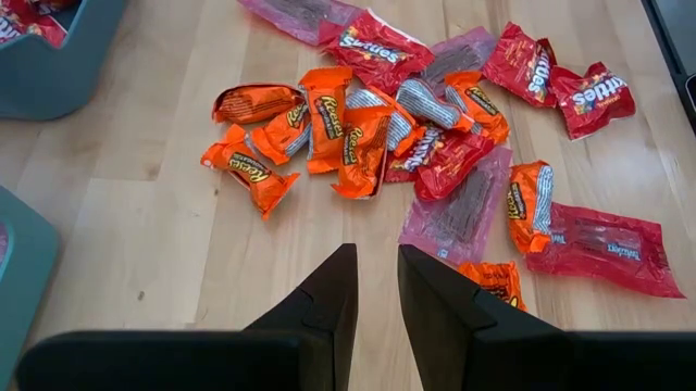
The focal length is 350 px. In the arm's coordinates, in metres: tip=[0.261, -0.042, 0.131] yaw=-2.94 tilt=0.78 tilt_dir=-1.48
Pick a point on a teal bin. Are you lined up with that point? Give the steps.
Teal bin: at (49, 75)
Spot straight below the gripper: (345, 313)
Gap right in the picture ≈ -0.204 m
Gap up in the picture ≈ 0.145 m
Picture right, in the arm's axes = (cos(yaw), sin(yaw)) = (cos(-2.94), sin(-2.94)) = (-0.980, -0.200)
Picture up, in the arm's axes = (-sin(yaw), cos(yaw)) = (0.200, -0.980)
Move = gap right × picture right + gap up × picture up = -0.204 × (-0.980, -0.200) + 0.145 × (0.200, -0.980) = (0.229, -0.101) m
New position = tip + move = (0.261, -0.042) + (0.229, -0.101) = (0.490, -0.143) m
Length of the move = √(0.229² + (-0.101)²) = 0.250 m
Lined up (within 0.02 m)? 0.250 ≥ 0.02, so no
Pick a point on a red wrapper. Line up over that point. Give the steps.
Red wrapper: at (595, 99)
Spot straight below the gripper: (345, 313)
Gap right in the picture ≈ 0.218 m
Gap up in the picture ≈ 0.178 m
Picture right, in the arm's axes = (cos(yaw), sin(yaw)) = (cos(-2.94), sin(-2.94)) = (-0.980, -0.200)
Picture up, in the arm's axes = (-sin(yaw), cos(yaw)) = (0.200, -0.980)
Move = gap right × picture right + gap up × picture up = 0.218 × (-0.980, -0.200) + 0.178 × (0.200, -0.980) = (-0.178, -0.218) m
New position = tip + move = (0.261, -0.042) + (-0.178, -0.218) = (0.083, -0.260) m
Length of the move = √((-0.178)² + (-0.218)²) = 0.281 m
Lined up already (within 0.02 m)? 0.281 ≥ 0.02, so no
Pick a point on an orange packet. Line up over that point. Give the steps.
Orange packet: at (228, 156)
Spot straight below the gripper: (345, 313)
Gap right in the picture ≈ -0.085 m
Gap up in the picture ≈ 0.103 m
Picture right, in the arm's axes = (cos(yaw), sin(yaw)) = (cos(-2.94), sin(-2.94)) = (-0.980, -0.200)
Picture up, in the arm's axes = (-sin(yaw), cos(yaw)) = (0.200, -0.980)
Move = gap right × picture right + gap up × picture up = -0.085 × (-0.980, -0.200) + 0.103 × (0.200, -0.980) = (0.104, -0.084) m
New position = tip + move = (0.261, -0.042) + (0.104, -0.084) = (0.365, -0.126) m
Length of the move = √(0.104² + (-0.084)²) = 0.134 m
Lined up already (within 0.02 m)? 0.134 ≥ 0.02, so no
